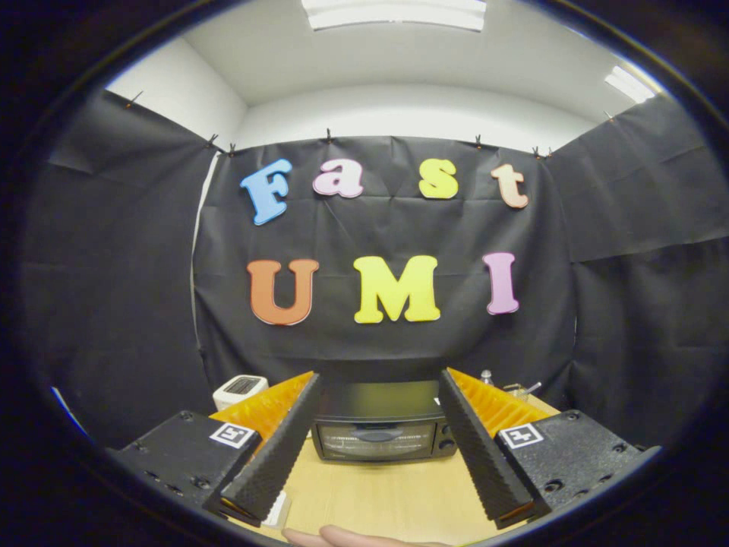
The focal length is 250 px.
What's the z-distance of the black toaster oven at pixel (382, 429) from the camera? about 388 mm
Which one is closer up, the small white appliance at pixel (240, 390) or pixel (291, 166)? the small white appliance at pixel (240, 390)
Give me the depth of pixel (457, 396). about 107 mm
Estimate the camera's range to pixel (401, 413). about 436 mm
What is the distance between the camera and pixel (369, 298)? about 960 mm
